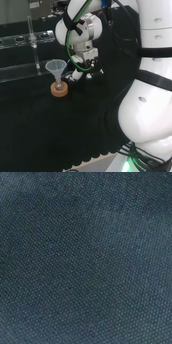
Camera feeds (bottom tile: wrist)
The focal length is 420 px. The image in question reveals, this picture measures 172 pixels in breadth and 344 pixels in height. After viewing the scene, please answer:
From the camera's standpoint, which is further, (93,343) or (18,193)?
(18,193)

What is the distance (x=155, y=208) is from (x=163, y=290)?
28mm

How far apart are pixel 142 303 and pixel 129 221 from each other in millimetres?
27

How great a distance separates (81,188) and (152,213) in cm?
2.4

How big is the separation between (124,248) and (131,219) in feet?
0.034

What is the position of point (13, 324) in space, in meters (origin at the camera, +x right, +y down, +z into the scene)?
(-0.019, 0.018, 0.112)

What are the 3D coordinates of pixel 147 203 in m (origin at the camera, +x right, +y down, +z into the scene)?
(0.019, -0.016, 0.131)

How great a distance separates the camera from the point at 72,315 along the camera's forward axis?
11.2 cm

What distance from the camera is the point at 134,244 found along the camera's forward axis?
12.3 cm

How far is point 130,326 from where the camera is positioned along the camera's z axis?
0.359 ft

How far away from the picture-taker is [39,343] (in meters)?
0.109

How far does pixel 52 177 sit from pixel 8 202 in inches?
0.65

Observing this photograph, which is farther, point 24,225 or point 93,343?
point 24,225

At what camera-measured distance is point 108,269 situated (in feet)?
0.391

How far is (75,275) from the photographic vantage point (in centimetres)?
11.9

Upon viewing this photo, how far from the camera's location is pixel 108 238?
4.91 inches

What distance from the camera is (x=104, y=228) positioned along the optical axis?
127 millimetres

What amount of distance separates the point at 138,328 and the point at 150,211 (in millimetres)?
38

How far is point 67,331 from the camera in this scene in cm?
11.0

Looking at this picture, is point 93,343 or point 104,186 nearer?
point 93,343

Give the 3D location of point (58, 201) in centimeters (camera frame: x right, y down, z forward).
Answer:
(-0.9, -1.7, 13.3)
